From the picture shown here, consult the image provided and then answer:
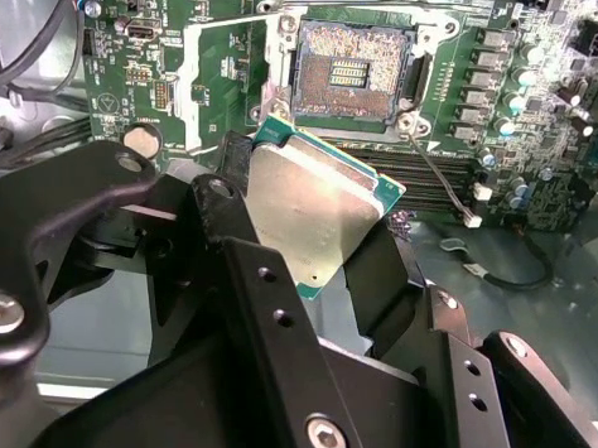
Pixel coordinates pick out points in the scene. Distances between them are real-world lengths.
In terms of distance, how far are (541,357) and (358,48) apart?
179 mm

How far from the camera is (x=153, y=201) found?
109 millimetres

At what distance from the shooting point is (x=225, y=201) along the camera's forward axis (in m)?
0.11

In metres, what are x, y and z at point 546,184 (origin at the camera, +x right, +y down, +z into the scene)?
(0.152, -0.024, 0.312)

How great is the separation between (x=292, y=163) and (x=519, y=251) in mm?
225

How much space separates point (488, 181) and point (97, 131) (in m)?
0.23

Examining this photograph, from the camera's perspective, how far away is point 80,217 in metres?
0.09

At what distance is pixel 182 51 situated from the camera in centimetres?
26.1

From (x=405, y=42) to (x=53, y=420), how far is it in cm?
24.5

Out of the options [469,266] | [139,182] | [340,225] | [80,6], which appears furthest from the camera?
[469,266]

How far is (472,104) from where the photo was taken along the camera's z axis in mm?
278

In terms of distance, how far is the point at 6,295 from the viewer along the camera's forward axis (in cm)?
6.5

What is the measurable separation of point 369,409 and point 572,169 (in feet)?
0.92

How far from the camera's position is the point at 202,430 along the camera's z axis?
6.5cm

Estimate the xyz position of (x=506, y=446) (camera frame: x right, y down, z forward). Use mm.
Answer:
(32, 35, 79)

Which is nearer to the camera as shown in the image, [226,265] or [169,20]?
[226,265]

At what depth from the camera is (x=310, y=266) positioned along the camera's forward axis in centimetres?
15.5

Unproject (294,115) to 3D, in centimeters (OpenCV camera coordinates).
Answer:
(-0.3, -6.1, 27.9)

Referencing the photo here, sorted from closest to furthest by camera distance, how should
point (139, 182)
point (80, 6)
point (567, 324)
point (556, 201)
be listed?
1. point (139, 182)
2. point (80, 6)
3. point (567, 324)
4. point (556, 201)

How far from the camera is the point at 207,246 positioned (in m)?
0.10

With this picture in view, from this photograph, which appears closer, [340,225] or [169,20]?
[340,225]

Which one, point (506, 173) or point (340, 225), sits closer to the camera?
point (340, 225)

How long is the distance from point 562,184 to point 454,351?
0.26 m
